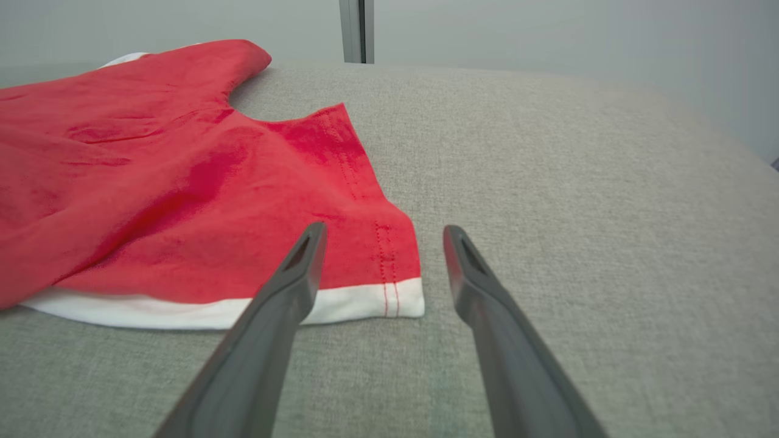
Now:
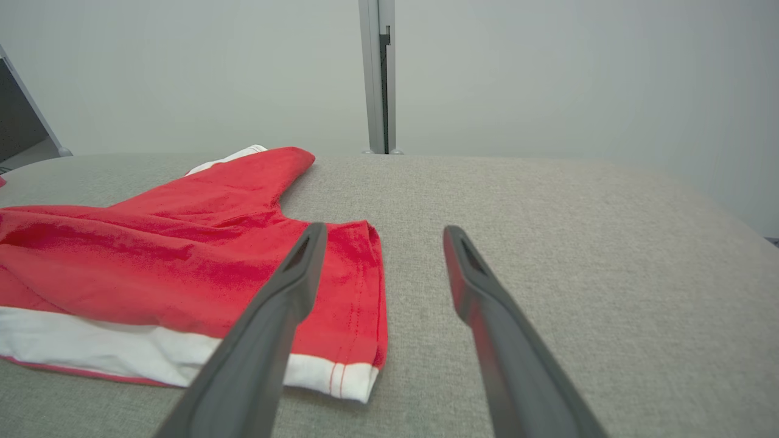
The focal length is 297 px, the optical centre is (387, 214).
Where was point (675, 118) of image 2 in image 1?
[677, 43]
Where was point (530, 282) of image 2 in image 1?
[517, 189]
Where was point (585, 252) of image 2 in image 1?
[579, 160]
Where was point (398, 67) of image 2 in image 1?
out of view
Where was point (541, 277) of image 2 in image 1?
[530, 184]
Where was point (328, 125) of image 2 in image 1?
[296, 37]
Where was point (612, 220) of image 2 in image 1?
[611, 131]
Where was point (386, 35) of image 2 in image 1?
out of view
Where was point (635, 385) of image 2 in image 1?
[630, 297]
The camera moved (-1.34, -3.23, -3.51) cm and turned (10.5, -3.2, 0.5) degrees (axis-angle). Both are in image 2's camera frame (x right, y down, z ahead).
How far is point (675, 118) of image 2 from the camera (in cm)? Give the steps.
In image 1: (677, 43)
Lens distortion: too large to triangulate
Depth by eye ~ 57.6 cm
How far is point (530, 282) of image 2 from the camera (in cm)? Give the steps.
In image 1: (517, 189)
Lens distortion: small
Without the rotation = (517, 189) rotated by (-10.5, 3.2, -0.5) degrees = (537, 242)
Shift in y = 242 - 282 = -40 px
Pixels from centre = 242 - 214 = 28 px
Depth = (focal length * move down - pixels from centre * move ahead) / shift = (297 * (-3.23) - 28 * (-3.51)) / (-40) = (-959.31 - (-98.28)) / (-40) = -861.03 / (-40) = 21.5 cm
